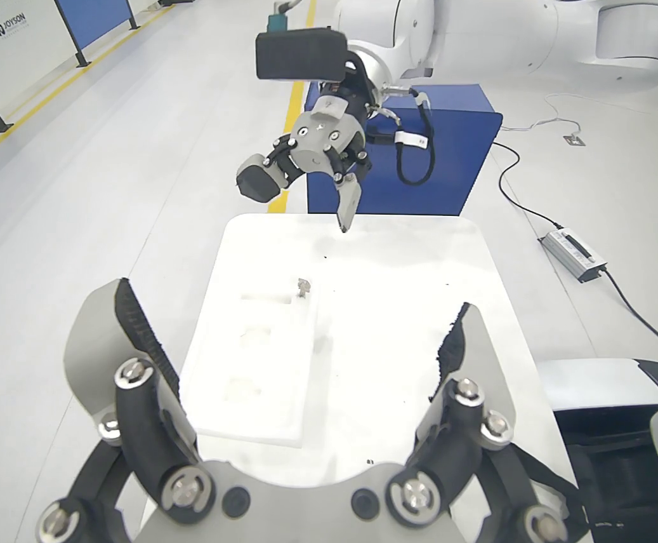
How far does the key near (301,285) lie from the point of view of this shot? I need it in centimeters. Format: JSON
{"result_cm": 56.6}

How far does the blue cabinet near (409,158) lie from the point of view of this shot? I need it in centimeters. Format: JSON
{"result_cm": 71.7}

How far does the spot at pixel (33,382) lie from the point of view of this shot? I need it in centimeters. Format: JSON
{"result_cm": 102.2}

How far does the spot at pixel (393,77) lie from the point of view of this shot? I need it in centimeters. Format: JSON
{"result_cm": 32.4}

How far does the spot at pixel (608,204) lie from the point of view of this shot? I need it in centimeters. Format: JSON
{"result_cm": 179.0}

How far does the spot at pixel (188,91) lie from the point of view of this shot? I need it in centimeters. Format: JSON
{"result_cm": 262.3}

